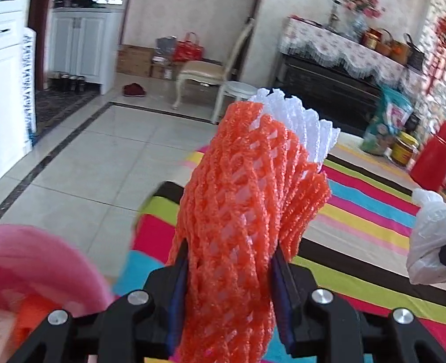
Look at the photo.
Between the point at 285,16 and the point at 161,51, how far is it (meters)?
2.015 meters

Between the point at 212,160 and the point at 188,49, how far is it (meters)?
3.894 meters

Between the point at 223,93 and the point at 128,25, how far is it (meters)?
2.316 meters

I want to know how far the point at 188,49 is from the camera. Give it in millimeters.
3503 millimeters

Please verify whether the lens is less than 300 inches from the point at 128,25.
yes

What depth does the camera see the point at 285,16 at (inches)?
88.5 inches

